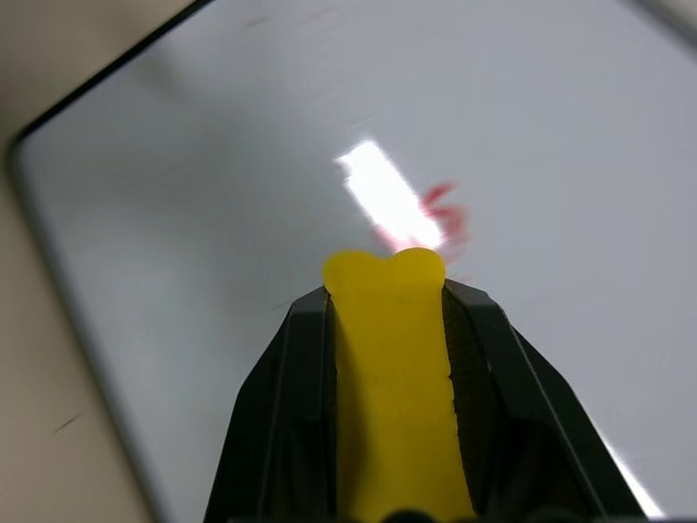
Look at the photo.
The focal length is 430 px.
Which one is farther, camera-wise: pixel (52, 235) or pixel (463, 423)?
Pixel (52, 235).
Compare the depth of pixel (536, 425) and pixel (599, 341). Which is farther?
Pixel (599, 341).
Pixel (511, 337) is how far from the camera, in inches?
About 2.9 inches.
